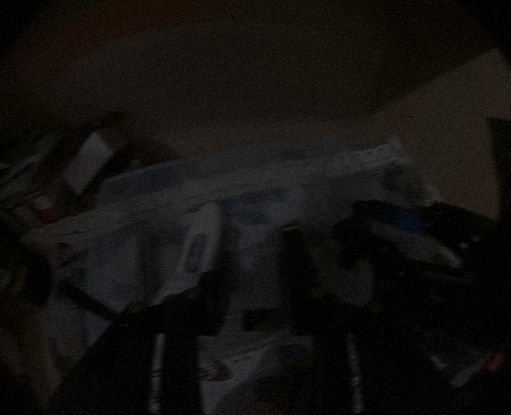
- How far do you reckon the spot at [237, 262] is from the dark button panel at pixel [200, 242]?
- Around 7.2 centimeters, point to point.
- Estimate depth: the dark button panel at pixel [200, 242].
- That's 17.1 centimeters.
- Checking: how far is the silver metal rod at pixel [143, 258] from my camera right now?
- Depth: 16.5 centimeters.
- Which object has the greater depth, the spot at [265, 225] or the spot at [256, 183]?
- I'd go with the spot at [256, 183].
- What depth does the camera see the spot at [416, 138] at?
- Roughly 23.1 centimeters from the viewpoint.
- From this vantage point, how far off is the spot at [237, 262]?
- 11.0 centimeters from the camera.
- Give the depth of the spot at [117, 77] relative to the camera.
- It's 14.8 centimeters away.
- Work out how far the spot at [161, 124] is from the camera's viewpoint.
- Looks like 22.2 centimeters.
